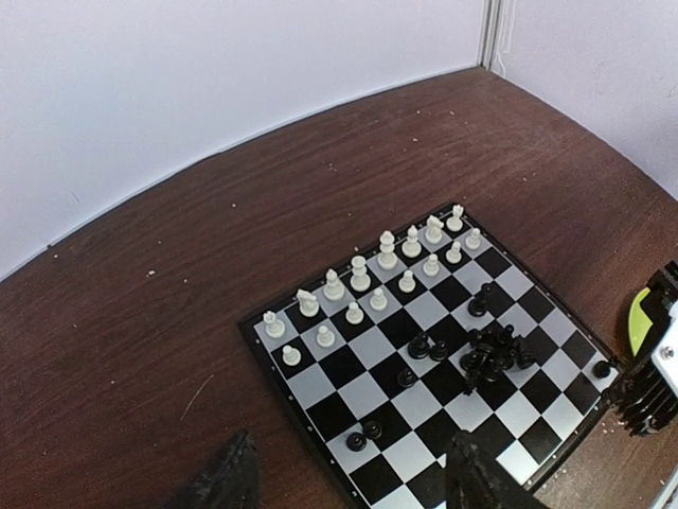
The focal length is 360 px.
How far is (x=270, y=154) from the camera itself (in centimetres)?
50.9

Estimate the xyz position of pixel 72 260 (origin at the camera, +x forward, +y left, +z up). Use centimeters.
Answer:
(41.8, 40.5, 0.7)

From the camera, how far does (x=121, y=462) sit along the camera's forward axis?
0.858ft

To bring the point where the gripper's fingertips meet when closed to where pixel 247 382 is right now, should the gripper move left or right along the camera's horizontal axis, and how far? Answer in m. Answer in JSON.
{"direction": "left", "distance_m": 0.095}

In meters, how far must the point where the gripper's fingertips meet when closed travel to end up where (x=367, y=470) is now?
0.188

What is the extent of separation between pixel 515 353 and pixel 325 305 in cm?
18.1

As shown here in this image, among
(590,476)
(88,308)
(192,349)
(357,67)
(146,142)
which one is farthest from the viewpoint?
(357,67)

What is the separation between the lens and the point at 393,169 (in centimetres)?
47.0

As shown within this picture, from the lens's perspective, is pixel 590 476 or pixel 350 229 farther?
pixel 350 229

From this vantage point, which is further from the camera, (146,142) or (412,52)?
(412,52)

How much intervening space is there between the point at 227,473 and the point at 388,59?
0.693m

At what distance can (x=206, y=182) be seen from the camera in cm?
48.3

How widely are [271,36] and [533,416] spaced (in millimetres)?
587

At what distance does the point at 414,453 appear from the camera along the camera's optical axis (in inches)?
9.95

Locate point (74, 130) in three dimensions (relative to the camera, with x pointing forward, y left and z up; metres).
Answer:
(0.383, 0.392, 0.192)

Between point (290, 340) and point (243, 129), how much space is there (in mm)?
394

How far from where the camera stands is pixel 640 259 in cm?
36.1

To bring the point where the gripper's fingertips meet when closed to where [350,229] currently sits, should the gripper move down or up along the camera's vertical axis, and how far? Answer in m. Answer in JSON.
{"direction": "up", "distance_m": 0.094}

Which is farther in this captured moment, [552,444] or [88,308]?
[88,308]

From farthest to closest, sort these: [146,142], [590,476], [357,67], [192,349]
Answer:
[357,67], [146,142], [192,349], [590,476]

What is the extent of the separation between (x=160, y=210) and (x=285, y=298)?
10.21 inches

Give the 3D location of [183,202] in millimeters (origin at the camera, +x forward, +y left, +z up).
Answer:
(463, 233, 89)

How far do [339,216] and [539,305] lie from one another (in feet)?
0.809

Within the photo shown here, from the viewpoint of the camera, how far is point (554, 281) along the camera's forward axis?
0.353 m

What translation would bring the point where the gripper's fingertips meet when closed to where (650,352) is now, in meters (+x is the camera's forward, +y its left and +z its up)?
(0.036, -0.148, 0.010)

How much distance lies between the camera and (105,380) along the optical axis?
313 millimetres

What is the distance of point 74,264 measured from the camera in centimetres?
41.2
